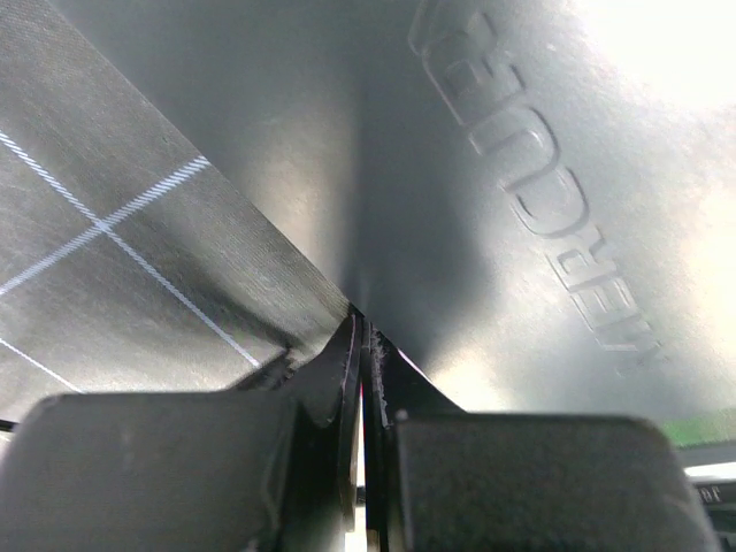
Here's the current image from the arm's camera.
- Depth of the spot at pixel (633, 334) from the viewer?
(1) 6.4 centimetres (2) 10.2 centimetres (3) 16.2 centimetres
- 2
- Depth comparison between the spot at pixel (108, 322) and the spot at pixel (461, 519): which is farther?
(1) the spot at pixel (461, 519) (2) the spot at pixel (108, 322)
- 2
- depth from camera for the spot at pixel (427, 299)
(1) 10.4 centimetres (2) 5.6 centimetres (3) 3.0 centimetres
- 1
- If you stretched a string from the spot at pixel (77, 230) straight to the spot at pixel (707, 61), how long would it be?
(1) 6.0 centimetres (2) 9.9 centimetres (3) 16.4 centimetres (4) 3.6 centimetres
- 3
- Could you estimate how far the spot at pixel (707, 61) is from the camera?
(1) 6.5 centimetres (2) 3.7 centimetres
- 1
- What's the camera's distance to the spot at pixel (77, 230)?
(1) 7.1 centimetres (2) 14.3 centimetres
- 2
